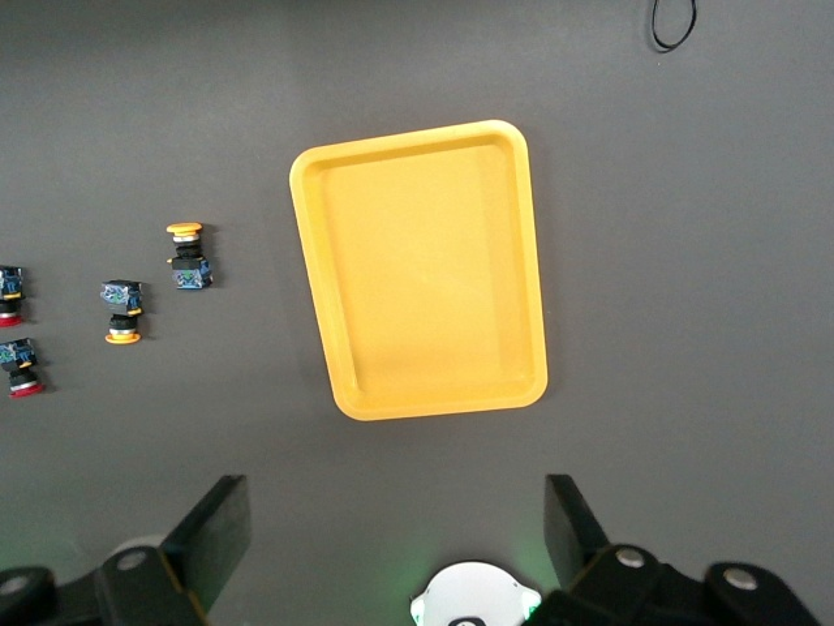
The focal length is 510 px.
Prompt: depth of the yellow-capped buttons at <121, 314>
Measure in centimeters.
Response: 64.7 cm

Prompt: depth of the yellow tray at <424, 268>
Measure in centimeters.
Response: 61.0 cm

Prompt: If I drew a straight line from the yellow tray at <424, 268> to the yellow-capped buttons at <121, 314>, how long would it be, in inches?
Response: 15.6 in

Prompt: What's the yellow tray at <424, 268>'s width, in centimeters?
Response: 27.0 cm

